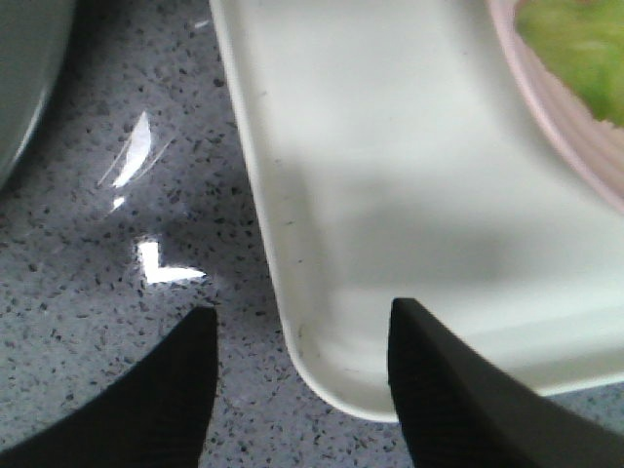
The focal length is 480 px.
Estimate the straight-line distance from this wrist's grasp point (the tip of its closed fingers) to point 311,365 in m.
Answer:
0.04

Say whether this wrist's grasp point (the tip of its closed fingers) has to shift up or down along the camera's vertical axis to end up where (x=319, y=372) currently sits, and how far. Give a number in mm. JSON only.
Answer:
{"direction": "down", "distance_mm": 19}

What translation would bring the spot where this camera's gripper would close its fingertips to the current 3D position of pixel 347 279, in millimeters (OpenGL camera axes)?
(15, 10, -31)

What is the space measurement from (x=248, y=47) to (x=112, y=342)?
0.337ft

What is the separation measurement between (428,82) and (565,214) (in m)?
0.06

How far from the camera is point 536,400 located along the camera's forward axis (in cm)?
7.5

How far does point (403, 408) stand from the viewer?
0.356 ft

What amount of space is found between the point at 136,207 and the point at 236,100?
47 mm

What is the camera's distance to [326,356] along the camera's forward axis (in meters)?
0.15

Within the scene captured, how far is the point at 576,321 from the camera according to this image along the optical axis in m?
0.15

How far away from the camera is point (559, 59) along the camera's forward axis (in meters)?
0.13

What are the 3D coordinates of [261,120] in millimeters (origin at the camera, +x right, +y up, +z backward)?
(-11, 28, -143)

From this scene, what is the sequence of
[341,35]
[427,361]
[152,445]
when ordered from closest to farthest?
[152,445] → [427,361] → [341,35]

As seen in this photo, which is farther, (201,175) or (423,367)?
(201,175)

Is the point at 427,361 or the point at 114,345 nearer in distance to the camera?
the point at 427,361

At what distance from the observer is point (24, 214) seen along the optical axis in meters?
0.15

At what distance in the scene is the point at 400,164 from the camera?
0.14 meters

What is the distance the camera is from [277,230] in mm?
147

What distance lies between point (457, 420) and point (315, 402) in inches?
3.54

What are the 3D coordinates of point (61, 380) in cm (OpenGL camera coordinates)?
(-7.8, -5.5, -16.1)

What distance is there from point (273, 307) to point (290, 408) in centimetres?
3.5

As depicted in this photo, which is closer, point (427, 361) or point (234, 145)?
point (427, 361)

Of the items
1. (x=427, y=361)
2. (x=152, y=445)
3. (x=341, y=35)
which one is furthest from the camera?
(x=341, y=35)

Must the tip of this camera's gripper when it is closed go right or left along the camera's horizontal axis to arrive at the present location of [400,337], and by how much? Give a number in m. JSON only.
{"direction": "right", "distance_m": 0.023}

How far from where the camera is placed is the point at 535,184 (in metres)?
0.14

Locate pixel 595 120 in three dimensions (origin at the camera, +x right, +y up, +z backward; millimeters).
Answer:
(85, 27, -139)
